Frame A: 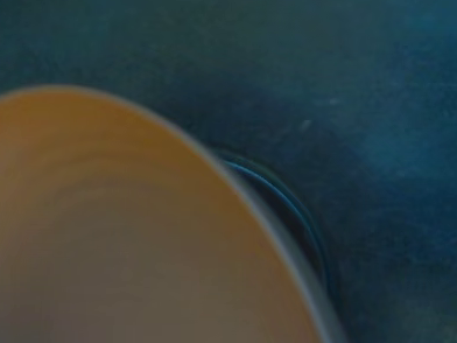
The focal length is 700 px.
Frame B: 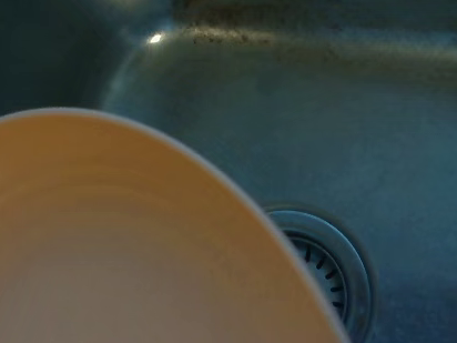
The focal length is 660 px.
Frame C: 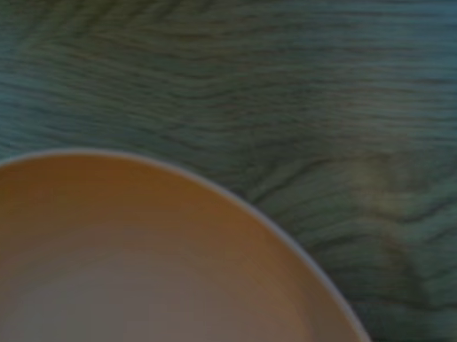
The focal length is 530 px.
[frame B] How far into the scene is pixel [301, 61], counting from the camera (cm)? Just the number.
44.8
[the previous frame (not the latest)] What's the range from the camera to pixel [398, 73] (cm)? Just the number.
41.9
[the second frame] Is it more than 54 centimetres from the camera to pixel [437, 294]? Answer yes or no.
no
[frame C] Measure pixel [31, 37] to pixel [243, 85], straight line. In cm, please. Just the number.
8.3
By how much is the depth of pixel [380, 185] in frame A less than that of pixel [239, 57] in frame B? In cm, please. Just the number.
19.2
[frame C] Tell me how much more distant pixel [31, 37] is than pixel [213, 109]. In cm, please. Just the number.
3.0
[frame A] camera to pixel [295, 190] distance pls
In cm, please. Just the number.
28.3
